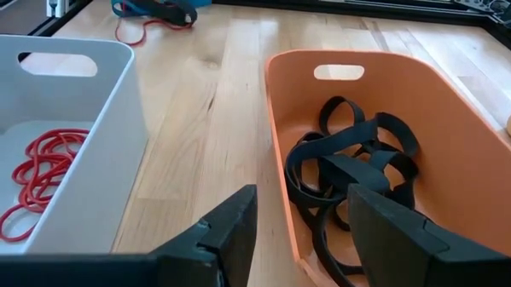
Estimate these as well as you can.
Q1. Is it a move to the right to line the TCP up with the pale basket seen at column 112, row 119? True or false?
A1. False.

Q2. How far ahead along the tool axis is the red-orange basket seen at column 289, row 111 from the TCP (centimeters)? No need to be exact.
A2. About 17cm.

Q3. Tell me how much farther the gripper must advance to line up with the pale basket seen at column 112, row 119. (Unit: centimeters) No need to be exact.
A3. About 7cm.

